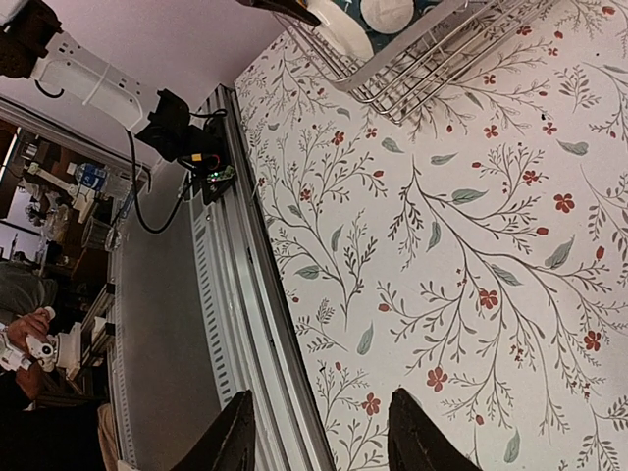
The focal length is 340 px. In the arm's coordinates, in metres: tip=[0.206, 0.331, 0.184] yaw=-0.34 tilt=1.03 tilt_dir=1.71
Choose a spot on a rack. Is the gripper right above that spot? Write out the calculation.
Rack: at (461, 31)
Going straight down, the gripper lands at: (463, 375)
Gap right in the picture: about 0.085 m
Gap up in the picture: about 0.342 m
Picture right, in the arm's axes = (cos(yaw), sin(yaw)) = (cos(-0.34), sin(-0.34)) = (0.943, -0.333)
Picture up, in the arm's axes = (-sin(yaw), cos(yaw)) = (0.333, 0.943)
Move = gap right * picture right + gap up * picture up = 0.085 * (0.943, -0.333) + 0.342 * (0.333, 0.943) = (0.194, 0.294) m
Target = tip + move = (0.206, 0.331) + (0.194, 0.294) = (0.400, 0.625) m
Length of the move = sqrt(0.194^2 + 0.294^2) = 0.352 m
Lined up (within 0.02 m)? 0.352 >= 0.02, so no
